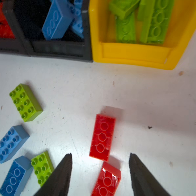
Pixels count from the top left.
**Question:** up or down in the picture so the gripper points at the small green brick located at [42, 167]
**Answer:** down

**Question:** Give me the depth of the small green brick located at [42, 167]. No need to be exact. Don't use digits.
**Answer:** eight inches

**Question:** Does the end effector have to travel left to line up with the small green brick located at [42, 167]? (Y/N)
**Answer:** Y

